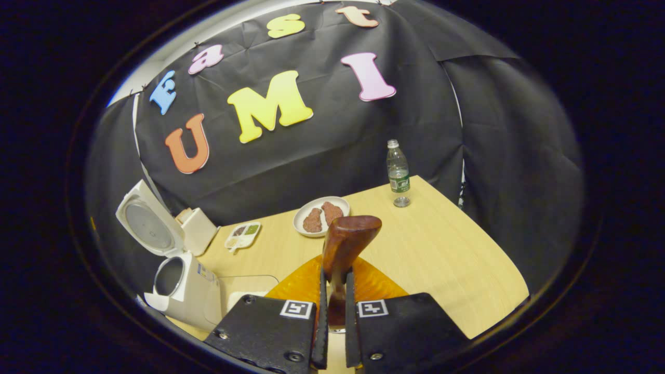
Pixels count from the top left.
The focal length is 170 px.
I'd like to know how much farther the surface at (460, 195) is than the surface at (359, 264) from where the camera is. In this image, the surface at (460, 195) is behind the surface at (359, 264) by roughly 69.0 cm.
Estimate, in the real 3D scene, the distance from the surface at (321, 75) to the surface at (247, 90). The surface at (321, 75) and the surface at (247, 90) are 34.5 cm apart.
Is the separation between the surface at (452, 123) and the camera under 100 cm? Yes
